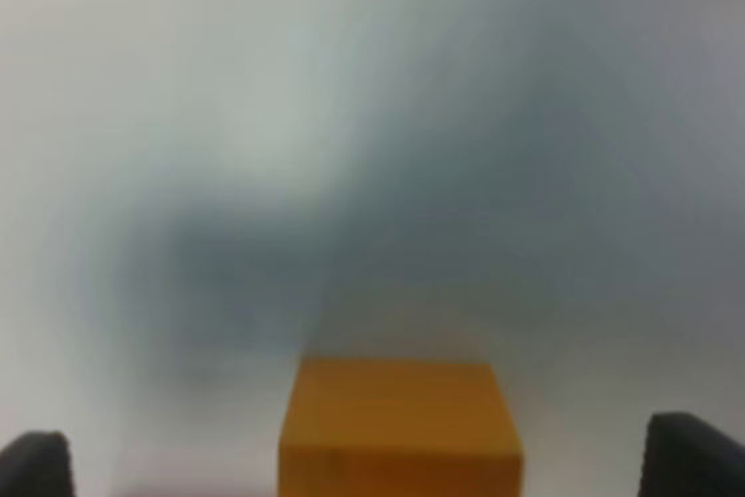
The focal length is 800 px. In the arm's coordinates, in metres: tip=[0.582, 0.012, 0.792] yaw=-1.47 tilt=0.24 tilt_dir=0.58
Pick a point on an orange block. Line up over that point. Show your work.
Orange block: at (401, 456)
Going straight down, the gripper lands at: (348, 462)
Error right in the picture ≈ 0.008 m
Error up in the picture ≈ 0.002 m
Picture right, in the arm's axes = (cos(yaw), sin(yaw)) = (cos(-1.47), sin(-1.47)) = (0.101, -0.995)
Picture up, in the arm's axes = (-sin(yaw), cos(yaw)) = (0.995, 0.101)
Move = error right × picture right + error up × picture up = 0.008 × (0.101, -0.995) + 0.002 × (0.995, 0.101) = (0.003, -0.008) m
Target = tip + move = (0.582, 0.012) + (0.003, -0.008) = (0.585, 0.004) m
Distance to move = √(0.003² + (-0.008)²) = 0.009 m
Lined up already (within 0.02 m)? 0.009 < 0.02, so yes
